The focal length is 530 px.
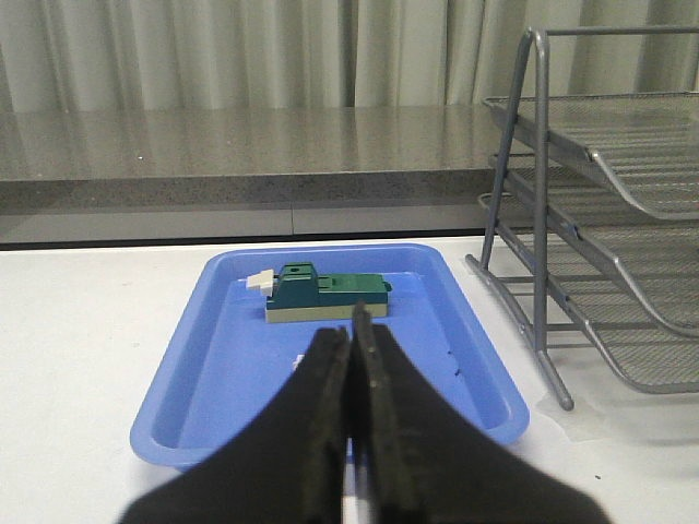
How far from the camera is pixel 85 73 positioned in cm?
121.8

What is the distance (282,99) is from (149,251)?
0.703 metres

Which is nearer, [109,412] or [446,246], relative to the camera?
[109,412]

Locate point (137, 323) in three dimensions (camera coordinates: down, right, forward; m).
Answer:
(0.086, -0.213, 0.538)

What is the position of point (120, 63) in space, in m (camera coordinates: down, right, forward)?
(-0.404, -0.534, 1.255)

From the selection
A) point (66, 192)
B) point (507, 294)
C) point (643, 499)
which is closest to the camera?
point (643, 499)

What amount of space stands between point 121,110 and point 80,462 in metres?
1.053

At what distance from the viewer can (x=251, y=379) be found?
44.3 cm

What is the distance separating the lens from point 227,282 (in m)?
0.598

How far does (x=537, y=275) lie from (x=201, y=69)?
105.3 cm

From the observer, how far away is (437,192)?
72.1 cm

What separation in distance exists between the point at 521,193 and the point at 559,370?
0.164 m

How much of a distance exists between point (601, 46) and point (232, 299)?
3.946 feet

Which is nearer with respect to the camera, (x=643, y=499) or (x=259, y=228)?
(x=643, y=499)

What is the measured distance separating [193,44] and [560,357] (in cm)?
110.0

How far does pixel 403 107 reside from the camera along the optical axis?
4.245 feet

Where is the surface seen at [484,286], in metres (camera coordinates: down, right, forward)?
(0.055, 0.150, 0.599)

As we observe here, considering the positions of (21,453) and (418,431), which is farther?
(21,453)

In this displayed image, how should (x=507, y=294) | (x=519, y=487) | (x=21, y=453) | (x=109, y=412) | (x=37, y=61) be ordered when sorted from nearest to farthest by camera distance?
(x=519, y=487)
(x=21, y=453)
(x=109, y=412)
(x=507, y=294)
(x=37, y=61)

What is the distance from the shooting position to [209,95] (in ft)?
4.188

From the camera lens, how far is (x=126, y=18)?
120.2 cm

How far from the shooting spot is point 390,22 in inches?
50.43

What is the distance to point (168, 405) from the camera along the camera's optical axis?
389 mm
